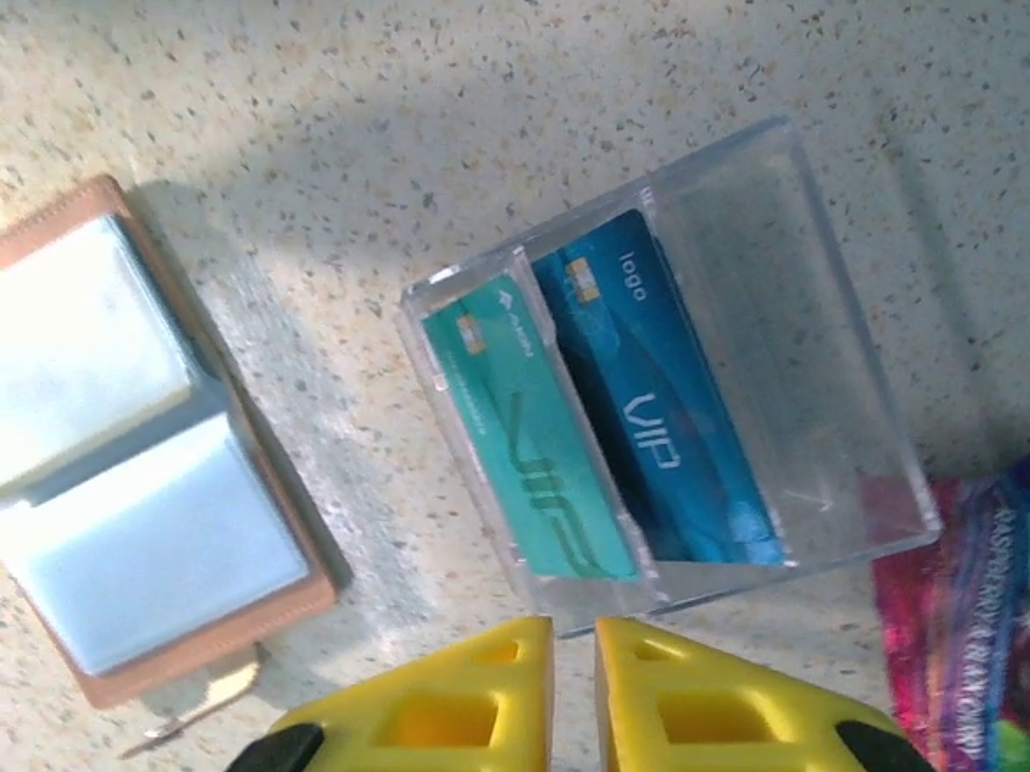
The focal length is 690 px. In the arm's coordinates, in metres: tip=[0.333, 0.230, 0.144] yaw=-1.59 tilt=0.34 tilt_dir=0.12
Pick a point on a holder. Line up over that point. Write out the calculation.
Holder: pixel (125, 478)
Where the gripper would land: (588, 488)
Gap right in the image ≈ -0.156 m
Gap up in the image ≈ -0.007 m
Image right, in the arm's axes = (cos(yaw), sin(yaw)) = (cos(-1.59), sin(-1.59)) = (-0.019, -1.000)
Image up, in the arm's axes = (-sin(yaw), cos(yaw)) = (1.000, -0.019)
Move = gap right × image right + gap up × image up = -0.156 × (-0.019, -1.000) + (-0.007) × (1.000, -0.019) = (-0.004, 0.156) m
Target = tip + move = (0.333, 0.230) + (-0.004, 0.156) = (0.329, 0.386) m
Distance to move = √((-0.004)² + 0.156²) = 0.156 m
Lined up to begin with (within 0.02 m)? 0.156 ≥ 0.02, so no
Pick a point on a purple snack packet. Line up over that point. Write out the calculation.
Purple snack packet: pixel (1018, 620)
Where the gripper would land: (588, 488)
Gap right in the image ≈ 0.113 m
Gap up in the image ≈ -0.036 m
Image right, in the arm's axes = (cos(yaw), sin(yaw)) = (cos(-1.59), sin(-1.59)) = (-0.019, -1.000)
Image up, in the arm's axes = (-sin(yaw), cos(yaw)) = (1.000, -0.019)
Move = gap right × image right + gap up × image up = 0.113 × (-0.019, -1.000) + (-0.036) × (1.000, -0.019) = (-0.038, -0.112) m
Target = tip + move = (0.333, 0.230) + (-0.038, -0.112) = (0.295, 0.118) m
Distance to move = √((-0.038)² + (-0.112)²) = 0.118 m
Lined up to begin with (within 0.02 m)? 0.118 ≥ 0.02, so no
